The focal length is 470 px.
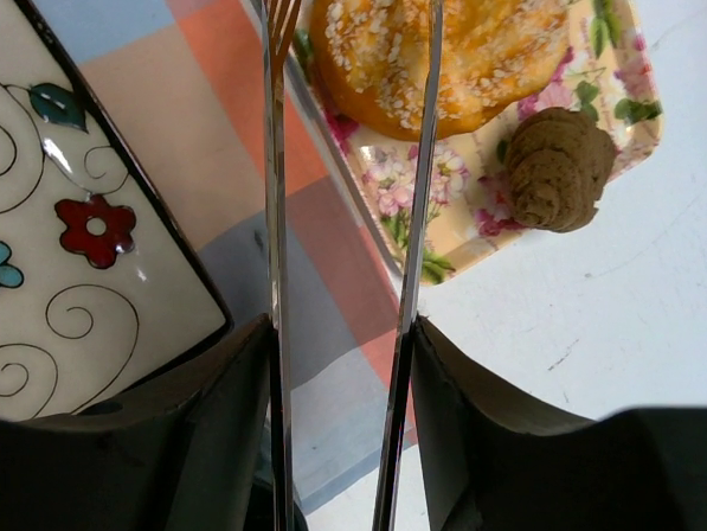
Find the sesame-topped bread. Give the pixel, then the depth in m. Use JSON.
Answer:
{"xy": [479, 40], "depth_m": 0.198}

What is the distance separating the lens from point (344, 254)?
27.9cm

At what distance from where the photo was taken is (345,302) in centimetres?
28.5

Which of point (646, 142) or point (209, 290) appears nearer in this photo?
point (209, 290)

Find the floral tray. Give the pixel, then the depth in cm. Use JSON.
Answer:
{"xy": [611, 52], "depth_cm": 30.5}

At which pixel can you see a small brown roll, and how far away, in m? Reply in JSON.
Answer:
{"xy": [559, 168], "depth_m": 0.239}

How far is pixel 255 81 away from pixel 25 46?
0.102 m

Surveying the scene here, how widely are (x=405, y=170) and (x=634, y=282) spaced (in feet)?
0.689

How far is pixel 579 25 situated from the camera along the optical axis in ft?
0.970

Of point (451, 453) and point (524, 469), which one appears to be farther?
point (451, 453)

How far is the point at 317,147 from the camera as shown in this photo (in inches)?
10.34

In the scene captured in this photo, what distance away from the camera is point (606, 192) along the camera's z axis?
0.329 meters

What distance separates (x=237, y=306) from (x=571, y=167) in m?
0.198

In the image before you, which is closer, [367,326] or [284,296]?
[284,296]

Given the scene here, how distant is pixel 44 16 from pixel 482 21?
0.660 ft

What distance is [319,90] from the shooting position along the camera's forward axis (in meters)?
0.256

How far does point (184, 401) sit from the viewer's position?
78 millimetres

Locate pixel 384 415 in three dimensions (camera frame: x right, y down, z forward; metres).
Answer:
(0.020, 0.099, 0.306)

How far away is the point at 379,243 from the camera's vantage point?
0.931 feet

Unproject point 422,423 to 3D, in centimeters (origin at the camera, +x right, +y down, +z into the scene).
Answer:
(1.7, 4.0, 11.6)
